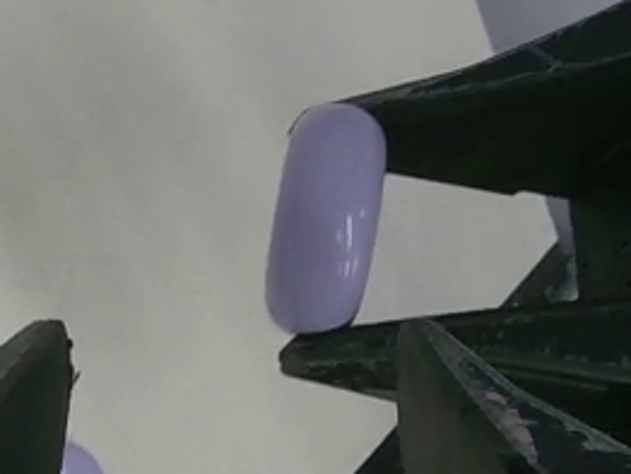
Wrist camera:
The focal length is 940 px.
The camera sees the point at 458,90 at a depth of 20.4cm.
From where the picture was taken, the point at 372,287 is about 54.3cm away.
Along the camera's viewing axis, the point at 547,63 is 19.9cm out.
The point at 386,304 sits 55.1cm from the camera.
